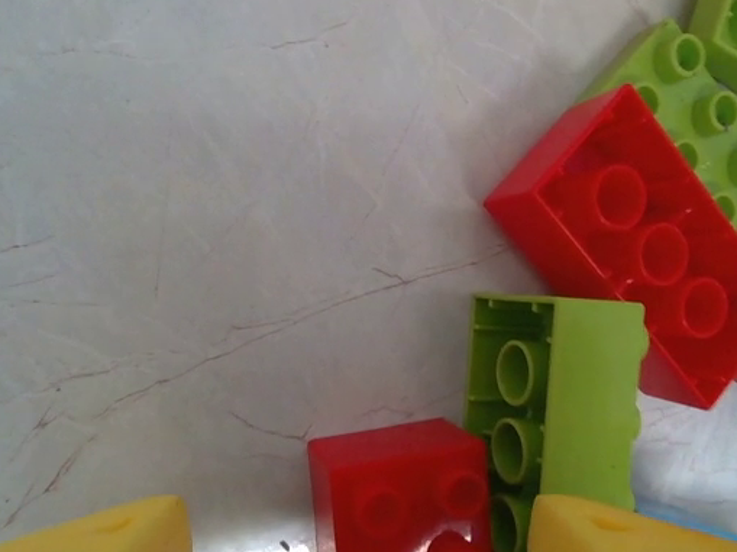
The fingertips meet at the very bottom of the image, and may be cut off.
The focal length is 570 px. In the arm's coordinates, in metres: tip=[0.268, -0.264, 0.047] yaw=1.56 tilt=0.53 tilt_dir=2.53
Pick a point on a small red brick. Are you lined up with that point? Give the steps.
Small red brick: at (400, 519)
Where the gripper would land: (340, 503)
Gap right in the image ~ 0.012 m
Gap up in the image ~ -0.004 m
Image right, in the arm's axes = (cos(yaw), sin(yaw)) = (cos(1.56), sin(1.56)) = (0.011, 1.000)
Image up, in the arm's axes = (-sin(yaw), cos(yaw)) = (-1.000, 0.011)
Move = gap right * image right + gap up * image up = 0.012 * (0.011, 1.000) + (-0.004) * (-1.000, 0.011) = (0.004, 0.012) m
New position = tip + move = (0.268, -0.264) + (0.004, 0.012) = (0.272, -0.252) m
Length of the move = sqrt(0.004**2 + 0.012**2) = 0.013 m
Lined up (within 0.02 m)? 0.013 < 0.02, so yes
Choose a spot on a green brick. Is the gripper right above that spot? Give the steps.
Green brick: at (559, 425)
Where the gripper would land: (340, 503)
Gap right in the image ~ 0.037 m
Gap up in the image ~ 0.014 m
Image right, in the arm's axes = (cos(yaw), sin(yaw)) = (cos(1.56), sin(1.56)) = (0.011, 1.000)
Image up, in the arm's axes = (-sin(yaw), cos(yaw)) = (-1.000, 0.011)
Move = gap right * image right + gap up * image up = 0.037 * (0.011, 1.000) + 0.014 * (-1.000, 0.011) = (-0.014, 0.037) m
New position = tip + move = (0.268, -0.264) + (-0.014, 0.037) = (0.254, -0.227) m
Length of the move = sqrt((-0.014)**2 + 0.037**2) = 0.040 m
Lined up (within 0.02 m)? 0.040 >= 0.02, so no
